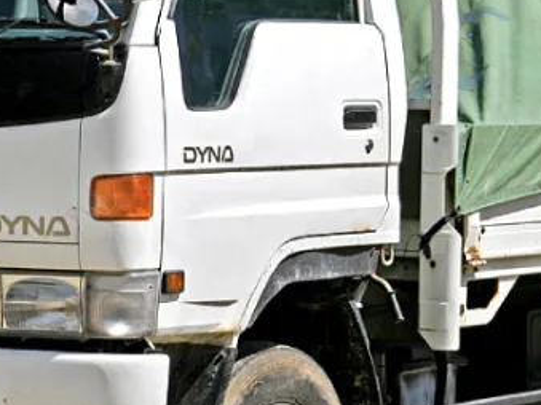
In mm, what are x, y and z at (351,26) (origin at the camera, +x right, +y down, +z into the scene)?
(278, -603, 7402)

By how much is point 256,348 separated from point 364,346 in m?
0.60

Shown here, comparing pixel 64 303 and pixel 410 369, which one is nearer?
pixel 64 303

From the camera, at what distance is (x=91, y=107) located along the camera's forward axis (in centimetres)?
635

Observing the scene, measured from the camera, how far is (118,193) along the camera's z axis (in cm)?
636

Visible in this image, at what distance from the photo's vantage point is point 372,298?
8.08 metres

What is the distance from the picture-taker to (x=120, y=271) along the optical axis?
638cm

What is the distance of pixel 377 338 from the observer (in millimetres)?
8156

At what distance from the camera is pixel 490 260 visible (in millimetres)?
8198

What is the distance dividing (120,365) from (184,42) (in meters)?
1.04

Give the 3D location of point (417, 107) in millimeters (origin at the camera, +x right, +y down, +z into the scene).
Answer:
(548, -355, 8098)

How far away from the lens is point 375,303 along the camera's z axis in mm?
8156

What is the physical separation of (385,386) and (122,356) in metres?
1.85

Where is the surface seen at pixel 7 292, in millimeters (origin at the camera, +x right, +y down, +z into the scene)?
(-784, 269, 6447)

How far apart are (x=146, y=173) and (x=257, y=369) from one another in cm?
98

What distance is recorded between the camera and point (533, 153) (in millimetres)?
8346

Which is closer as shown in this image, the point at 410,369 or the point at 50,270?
the point at 50,270

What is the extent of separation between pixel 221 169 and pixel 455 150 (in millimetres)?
1402

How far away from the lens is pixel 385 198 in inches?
299

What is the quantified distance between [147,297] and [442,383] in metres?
2.14

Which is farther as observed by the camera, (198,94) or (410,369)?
(410,369)
